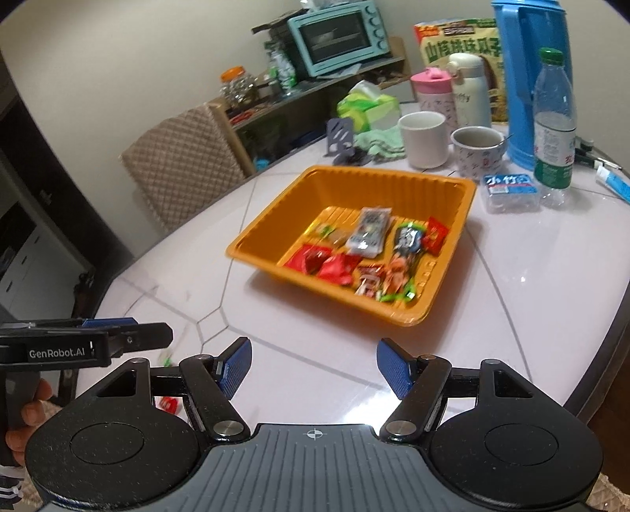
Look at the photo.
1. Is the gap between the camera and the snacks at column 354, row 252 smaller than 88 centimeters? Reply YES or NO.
YES
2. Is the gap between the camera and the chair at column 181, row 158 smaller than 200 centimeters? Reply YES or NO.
YES
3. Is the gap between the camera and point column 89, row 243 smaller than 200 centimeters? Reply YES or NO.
NO
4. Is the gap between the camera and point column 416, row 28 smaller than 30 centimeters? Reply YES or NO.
NO
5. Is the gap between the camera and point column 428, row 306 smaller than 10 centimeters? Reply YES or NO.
NO
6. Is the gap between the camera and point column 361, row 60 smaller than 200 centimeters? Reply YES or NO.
YES
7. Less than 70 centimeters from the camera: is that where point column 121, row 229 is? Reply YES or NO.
NO
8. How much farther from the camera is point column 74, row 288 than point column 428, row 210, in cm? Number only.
187
